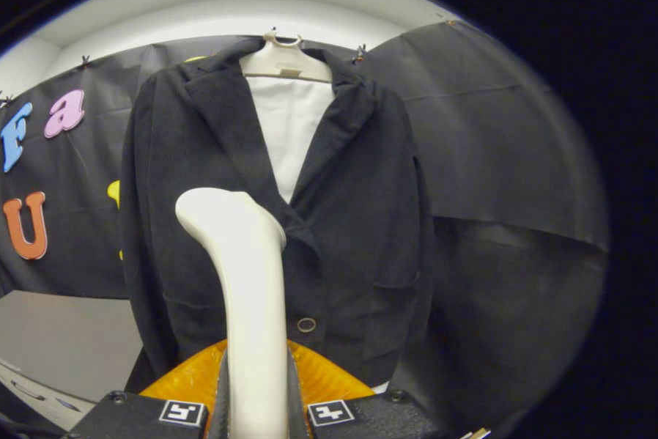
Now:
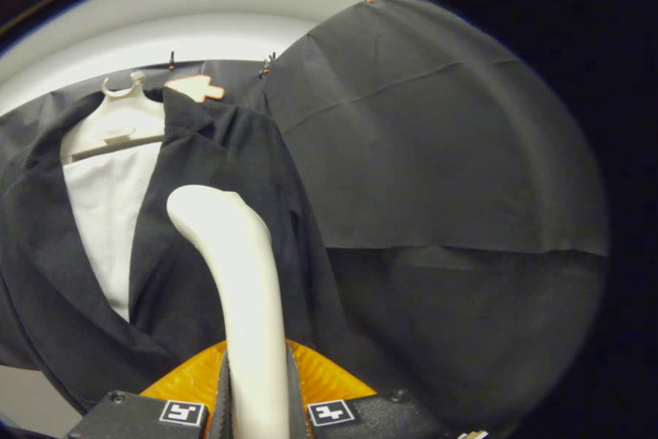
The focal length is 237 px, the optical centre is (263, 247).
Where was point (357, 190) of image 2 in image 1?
[442, 167]
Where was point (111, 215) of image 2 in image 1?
[291, 118]
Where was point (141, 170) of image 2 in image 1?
[318, 95]
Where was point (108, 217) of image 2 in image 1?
[288, 119]
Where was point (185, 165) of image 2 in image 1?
[355, 102]
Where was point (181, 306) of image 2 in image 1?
[342, 199]
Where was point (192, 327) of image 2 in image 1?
[345, 220]
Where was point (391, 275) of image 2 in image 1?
[460, 246]
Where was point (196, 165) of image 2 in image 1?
[362, 104]
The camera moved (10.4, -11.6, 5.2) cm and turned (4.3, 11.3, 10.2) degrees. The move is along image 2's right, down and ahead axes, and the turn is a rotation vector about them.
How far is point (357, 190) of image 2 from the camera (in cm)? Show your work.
In image 1: (442, 167)
Lens distortion: too large to triangulate
Depth by eye ≈ 45.4 cm
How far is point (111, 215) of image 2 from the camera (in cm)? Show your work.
In image 1: (291, 118)
Lens distortion: too large to triangulate
Depth by eye ≈ 19.1 cm
